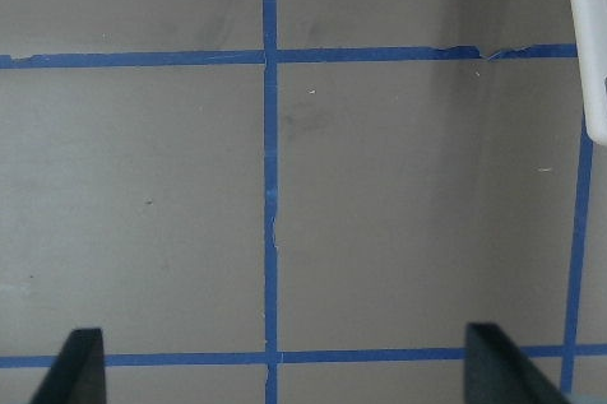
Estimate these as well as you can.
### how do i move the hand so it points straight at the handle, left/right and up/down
right 21.1 cm / up 6.9 cm

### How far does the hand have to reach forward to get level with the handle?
about 20.4 cm

